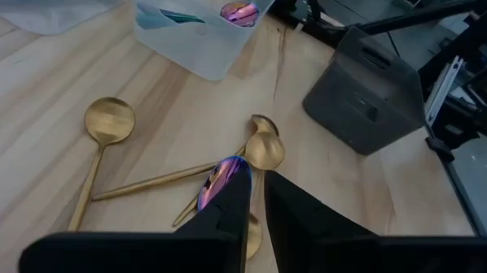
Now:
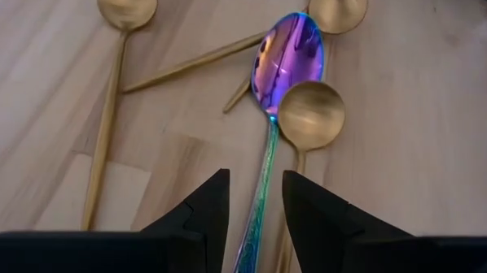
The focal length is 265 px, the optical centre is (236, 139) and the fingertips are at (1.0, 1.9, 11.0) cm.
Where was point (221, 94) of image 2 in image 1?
[172, 210]
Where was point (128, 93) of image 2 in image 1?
[96, 201]
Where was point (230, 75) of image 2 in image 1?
[182, 194]
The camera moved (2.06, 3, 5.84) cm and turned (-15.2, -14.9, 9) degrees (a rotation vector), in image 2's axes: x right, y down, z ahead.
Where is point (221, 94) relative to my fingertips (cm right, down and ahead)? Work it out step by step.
Match in image 1: (172, 210)
Lens distortion: small
Corrected for the turn = (172, 210) rotated by (15.2, 14.9, -9) degrees = (249, 140)
Disparity in y = 140 - 94 = 46 px
Pixels from centre = 140 - 139 = 1 px
Depth = (focal length * move down - pixels from centre * move ahead) / disparity = (265 * 3 - 1 * 5.84) / 46 = (795 - 5.84) / 46 = 789.16 / 46 = 17.2 cm
Right of the camera = (x - centre x) * depth / focal length = (221 - 236) * 17.2 / 265 = -1.0 cm
Down from the camera = (y - centre y) * depth / focal length = (94 - 139) * 17.2 / 265 = -2.9 cm
From the fingertips = (right, down, depth) - fingertips = (-1.0, -2.9, 17.2) - (1.0, 1.9, 11.0) = (-2.0, -4.8, 6.2) cm
Between the fingers? no
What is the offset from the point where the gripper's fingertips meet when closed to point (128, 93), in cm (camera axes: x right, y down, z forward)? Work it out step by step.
Match in image 1: (96, 201)
Lens distortion: small
Corrected for the turn = (96, 201) rotated by (15.2, 14.9, -9) degrees = (183, 141)
Disparity in x = 183 - 128 = 55 px
Pixels from centre = 183 - 236 = -53 px
Depth = (focal length * move right - pixels from centre * move ahead) / disparity = (265 * 2.06 - (-53) * 5.84) / 55 = (545.9 - (-309.52)) / 55 = 855.42 / 55 = 15.6 cm
Right of the camera = (x - centre x) * depth / focal length = (128 - 236) * 15.6 / 265 = -6.4 cm
Down from the camera = (y - centre y) * depth / focal length = (93 - 139) * 15.6 / 265 = -2.7 cm
From the fingertips = (right, down, depth) - fingertips = (-6.4, -2.7, 15.6) - (1.0, 1.9, 11.0) = (-7.4, -4.6, 4.6) cm
Between the fingers? no
